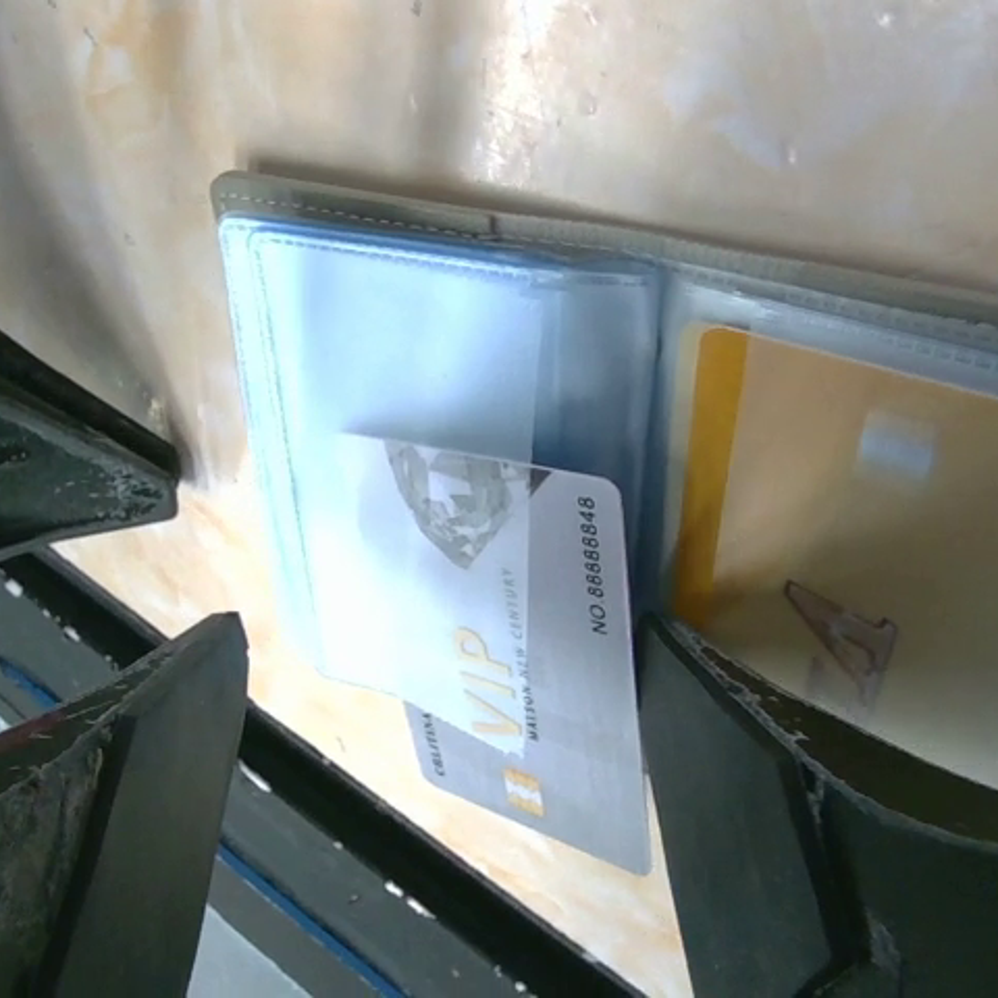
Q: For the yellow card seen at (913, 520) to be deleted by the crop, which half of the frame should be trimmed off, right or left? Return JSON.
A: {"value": "right"}
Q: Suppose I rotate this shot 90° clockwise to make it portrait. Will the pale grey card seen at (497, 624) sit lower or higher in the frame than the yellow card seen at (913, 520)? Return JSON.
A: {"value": "higher"}
